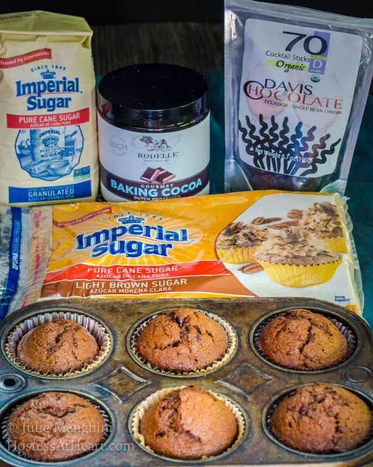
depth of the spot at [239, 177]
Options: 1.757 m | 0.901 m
0.901 m
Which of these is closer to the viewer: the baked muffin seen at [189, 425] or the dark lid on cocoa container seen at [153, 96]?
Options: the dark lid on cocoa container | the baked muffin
the baked muffin
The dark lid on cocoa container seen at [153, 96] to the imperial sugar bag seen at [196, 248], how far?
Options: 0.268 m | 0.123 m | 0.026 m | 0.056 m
0.123 m
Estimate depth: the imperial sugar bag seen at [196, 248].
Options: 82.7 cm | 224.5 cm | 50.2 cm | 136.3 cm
82.7 cm
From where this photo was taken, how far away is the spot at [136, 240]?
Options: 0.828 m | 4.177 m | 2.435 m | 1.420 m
0.828 m
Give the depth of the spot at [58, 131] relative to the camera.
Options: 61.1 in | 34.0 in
34.0 in
